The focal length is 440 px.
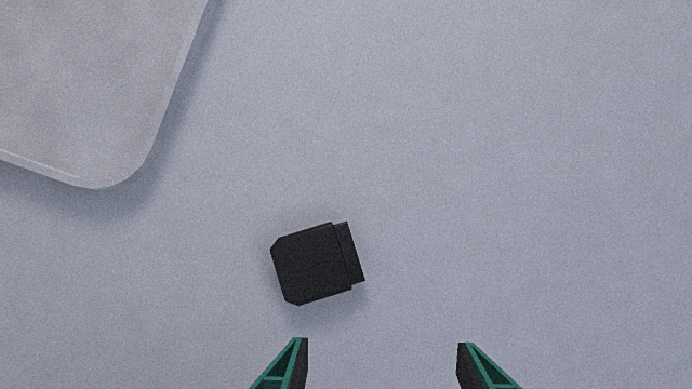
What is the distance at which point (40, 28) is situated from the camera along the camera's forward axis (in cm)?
25.0

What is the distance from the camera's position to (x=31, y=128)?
0.247 meters

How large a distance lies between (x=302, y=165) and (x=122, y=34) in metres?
0.126

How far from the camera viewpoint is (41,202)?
0.248 m

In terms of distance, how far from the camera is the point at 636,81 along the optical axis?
0.827 ft

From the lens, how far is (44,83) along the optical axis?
24.9 cm

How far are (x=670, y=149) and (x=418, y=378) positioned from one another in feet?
0.630

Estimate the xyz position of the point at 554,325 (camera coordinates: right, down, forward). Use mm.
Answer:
(115, 73, 245)

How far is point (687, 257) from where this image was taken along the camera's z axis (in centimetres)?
24.7

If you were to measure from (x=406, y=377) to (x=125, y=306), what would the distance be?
6.30 inches

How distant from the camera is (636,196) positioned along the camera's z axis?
0.249m

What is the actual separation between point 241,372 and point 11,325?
0.428ft

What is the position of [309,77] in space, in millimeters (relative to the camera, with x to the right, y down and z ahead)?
(-21, -67, 252)

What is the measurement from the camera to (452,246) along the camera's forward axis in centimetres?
24.7
